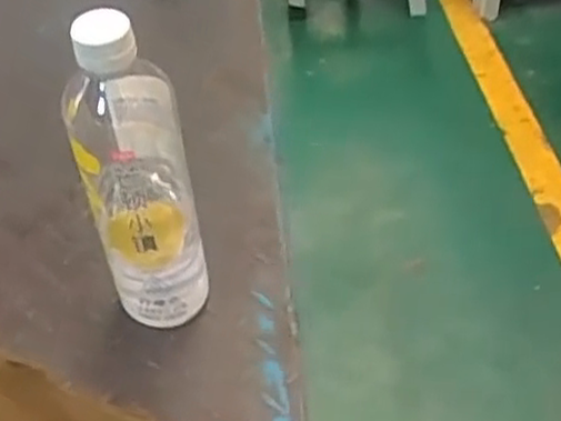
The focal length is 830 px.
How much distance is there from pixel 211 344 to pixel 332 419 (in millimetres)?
760

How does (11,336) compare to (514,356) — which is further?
(514,356)

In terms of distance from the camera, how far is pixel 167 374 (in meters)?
0.521

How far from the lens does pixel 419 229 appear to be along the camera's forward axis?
1512 millimetres

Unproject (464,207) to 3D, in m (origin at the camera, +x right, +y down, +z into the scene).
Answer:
(0.349, -0.006, 1.566)

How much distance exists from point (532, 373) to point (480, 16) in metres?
1.215

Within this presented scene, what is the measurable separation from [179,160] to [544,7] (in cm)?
187.2

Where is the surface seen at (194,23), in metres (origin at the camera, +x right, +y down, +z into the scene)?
(-0.111, -0.241, 1.073)

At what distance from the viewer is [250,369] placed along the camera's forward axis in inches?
20.28

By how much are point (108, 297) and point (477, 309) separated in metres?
0.941

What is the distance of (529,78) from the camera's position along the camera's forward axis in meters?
1.907

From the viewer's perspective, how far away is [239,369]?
0.518 m

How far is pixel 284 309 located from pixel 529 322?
0.923m

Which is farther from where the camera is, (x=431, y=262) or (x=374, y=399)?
(x=431, y=262)

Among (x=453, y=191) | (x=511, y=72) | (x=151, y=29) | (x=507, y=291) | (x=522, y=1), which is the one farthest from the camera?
(x=522, y=1)

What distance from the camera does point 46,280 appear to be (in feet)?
1.928

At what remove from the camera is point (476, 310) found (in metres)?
1.385

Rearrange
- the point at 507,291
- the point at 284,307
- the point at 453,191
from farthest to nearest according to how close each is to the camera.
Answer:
the point at 453,191 → the point at 507,291 → the point at 284,307

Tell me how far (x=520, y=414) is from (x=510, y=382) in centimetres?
5.8

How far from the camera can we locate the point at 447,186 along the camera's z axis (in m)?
1.592

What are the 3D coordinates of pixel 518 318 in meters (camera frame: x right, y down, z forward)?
(0.395, 0.179, 1.376)

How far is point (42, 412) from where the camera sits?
0.361 m

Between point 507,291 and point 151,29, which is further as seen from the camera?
point 507,291
